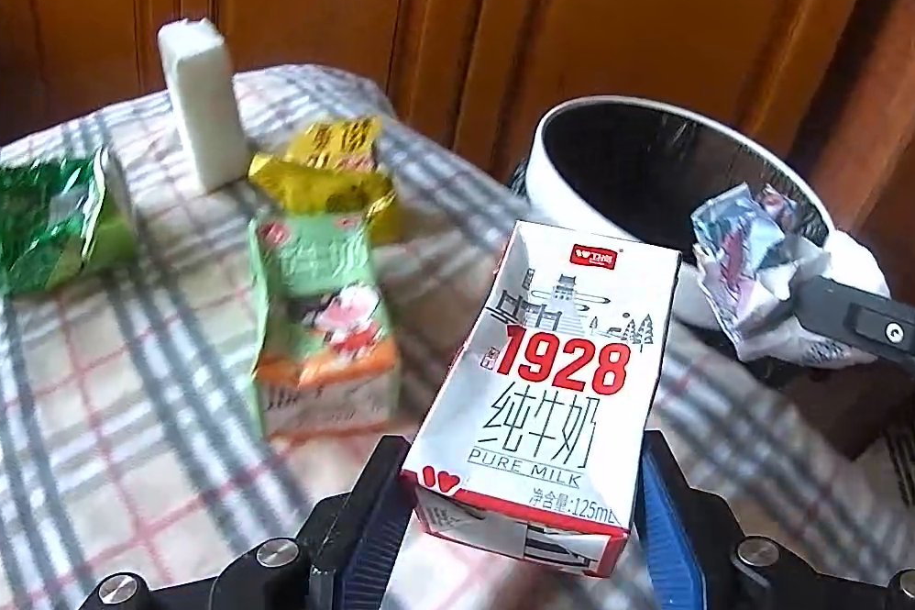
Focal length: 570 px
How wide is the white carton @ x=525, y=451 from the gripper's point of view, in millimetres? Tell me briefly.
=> The white carton @ x=525, y=451 measures 44 mm across.
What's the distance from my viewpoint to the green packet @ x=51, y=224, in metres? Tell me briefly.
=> Seen from the camera, the green packet @ x=51, y=224 lies at a depth of 0.187 m.
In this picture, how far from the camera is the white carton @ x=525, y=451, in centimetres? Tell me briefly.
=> The distance from the camera to the white carton @ x=525, y=451 is 11.0 cm.
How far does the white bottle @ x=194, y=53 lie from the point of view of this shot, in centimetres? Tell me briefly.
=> The distance from the camera to the white bottle @ x=194, y=53 is 20.6 cm.
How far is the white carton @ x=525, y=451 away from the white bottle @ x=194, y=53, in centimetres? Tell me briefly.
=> From the white carton @ x=525, y=451 to the white bottle @ x=194, y=53 it is 22.4 cm.
